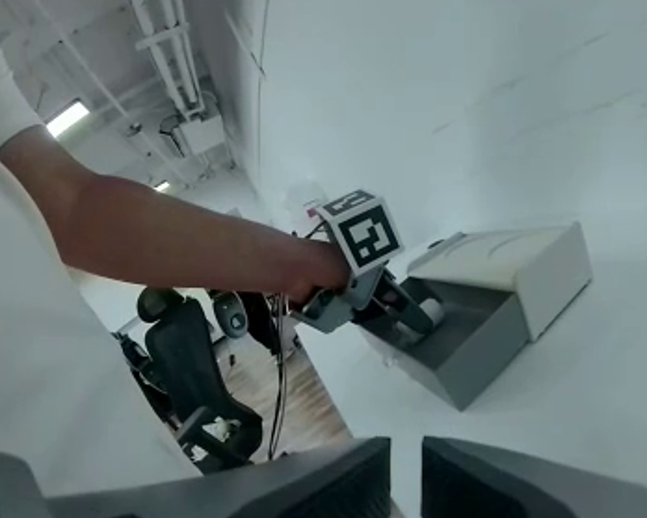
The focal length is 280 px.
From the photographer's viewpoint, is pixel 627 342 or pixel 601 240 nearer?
pixel 627 342

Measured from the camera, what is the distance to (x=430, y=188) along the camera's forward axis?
884 millimetres

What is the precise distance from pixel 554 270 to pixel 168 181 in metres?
5.570

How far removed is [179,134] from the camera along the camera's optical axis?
135.39 inches

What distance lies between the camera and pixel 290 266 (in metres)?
0.307

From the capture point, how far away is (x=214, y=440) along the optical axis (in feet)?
2.768

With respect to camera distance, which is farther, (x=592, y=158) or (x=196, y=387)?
(x=196, y=387)

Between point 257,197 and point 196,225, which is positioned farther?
point 257,197

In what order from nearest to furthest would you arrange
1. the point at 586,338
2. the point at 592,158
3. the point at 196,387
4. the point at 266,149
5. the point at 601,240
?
the point at 586,338 → the point at 601,240 → the point at 592,158 → the point at 196,387 → the point at 266,149

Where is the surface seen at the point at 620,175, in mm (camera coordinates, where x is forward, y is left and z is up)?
(320, -507, 177)

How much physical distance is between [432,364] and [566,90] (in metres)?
0.543

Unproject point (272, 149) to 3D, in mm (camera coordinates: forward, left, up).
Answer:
(2642, 492, 1007)

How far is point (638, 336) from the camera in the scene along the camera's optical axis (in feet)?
0.464

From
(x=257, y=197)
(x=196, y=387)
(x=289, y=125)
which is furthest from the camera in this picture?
(x=257, y=197)

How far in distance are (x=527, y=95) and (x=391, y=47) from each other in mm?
452

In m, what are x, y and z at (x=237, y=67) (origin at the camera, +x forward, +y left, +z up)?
(2.346, 0.826, 1.668)

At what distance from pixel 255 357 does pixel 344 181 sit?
2.718 metres

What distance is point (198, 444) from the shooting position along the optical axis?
32.01 inches

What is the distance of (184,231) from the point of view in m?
0.273

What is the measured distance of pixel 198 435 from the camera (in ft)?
2.672

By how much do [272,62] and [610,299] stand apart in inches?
77.25

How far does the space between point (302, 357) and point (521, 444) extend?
2679 mm

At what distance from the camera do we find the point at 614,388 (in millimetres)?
124
